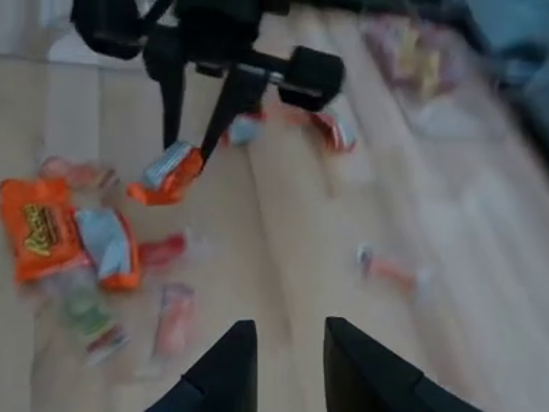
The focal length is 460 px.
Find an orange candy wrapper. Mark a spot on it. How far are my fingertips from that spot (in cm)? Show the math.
Where the fingertips would meet: at (281, 335), depth ≈ 10.9 cm
Orange candy wrapper: at (37, 203), depth ≈ 34.7 cm
Forward = object depth − fingertip depth = 34.7 − 10.9 = 23.8 cm
Right of the fingertips ≈ -16.1 cm
Down from the fingertips ≈ -5.9 cm
Total distance = √(forward² + right² + down²) = √(23.8² + (-16.1)² + (-5.9)²) = 29.3 cm
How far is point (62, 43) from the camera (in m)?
0.465
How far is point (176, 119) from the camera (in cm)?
32.1
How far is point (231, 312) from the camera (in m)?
0.356
